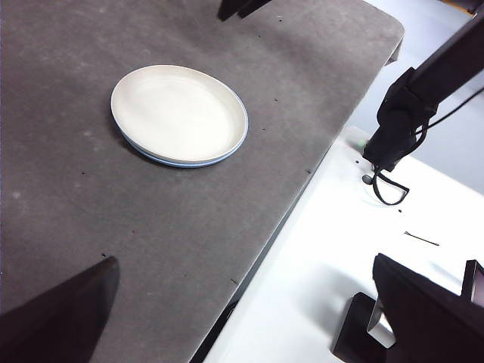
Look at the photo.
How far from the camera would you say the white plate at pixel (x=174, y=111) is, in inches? 21.8 in
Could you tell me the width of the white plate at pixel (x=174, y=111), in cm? 20.6 cm
